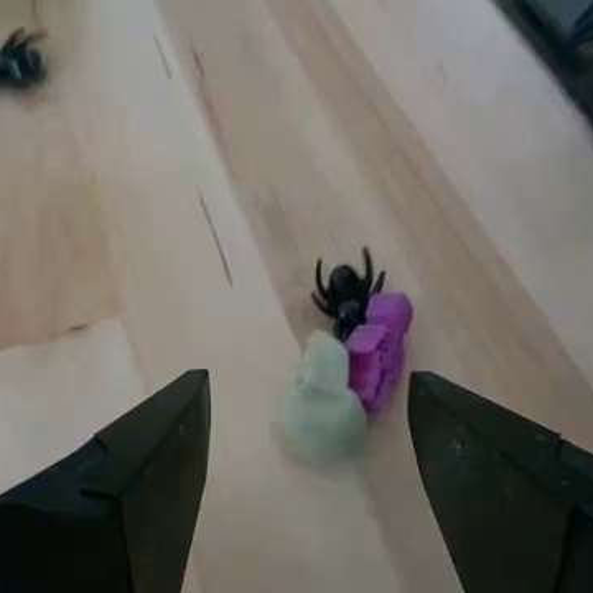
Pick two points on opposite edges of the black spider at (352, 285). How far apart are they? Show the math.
Actual size ≈ 2.0 cm
Edge pixels: (319, 307), (372, 273)
Size in the image = sqrt((372 - 319)^2 + (307 - 273)^2) = 63 px
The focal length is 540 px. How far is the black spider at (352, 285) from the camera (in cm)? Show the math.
Depth = focal length * actual size / size in the image = 540 * 2.0 / 63 = 17.1 cm
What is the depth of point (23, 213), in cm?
16.9
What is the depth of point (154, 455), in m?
0.069
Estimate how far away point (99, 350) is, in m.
0.152
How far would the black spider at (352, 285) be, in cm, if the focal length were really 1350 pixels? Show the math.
Depth = focal length * actual size / size in the image = 1350 * 2.0 / 63 = 42.9 cm
